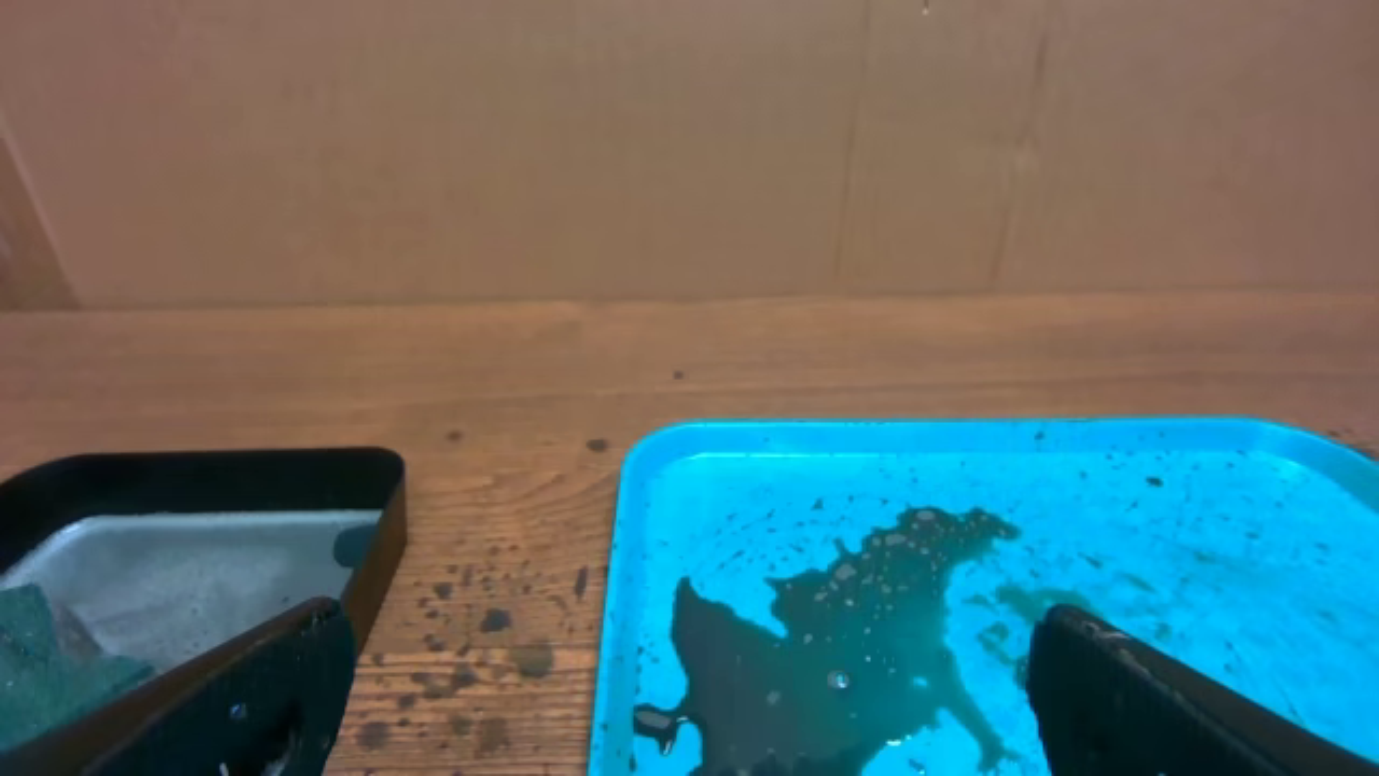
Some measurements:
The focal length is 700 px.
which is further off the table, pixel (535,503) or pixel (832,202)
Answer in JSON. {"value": "pixel (832,202)"}
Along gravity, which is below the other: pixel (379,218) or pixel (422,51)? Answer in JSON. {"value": "pixel (379,218)"}
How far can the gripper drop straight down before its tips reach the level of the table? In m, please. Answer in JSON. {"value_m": 0.164}
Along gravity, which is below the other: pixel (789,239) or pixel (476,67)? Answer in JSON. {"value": "pixel (789,239)"}
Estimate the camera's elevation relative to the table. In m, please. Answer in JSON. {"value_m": 0.241}
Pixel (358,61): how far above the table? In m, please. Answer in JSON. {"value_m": 0.194}
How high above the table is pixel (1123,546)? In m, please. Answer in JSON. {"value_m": 0.000}
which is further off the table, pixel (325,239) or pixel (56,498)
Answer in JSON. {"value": "pixel (325,239)"}
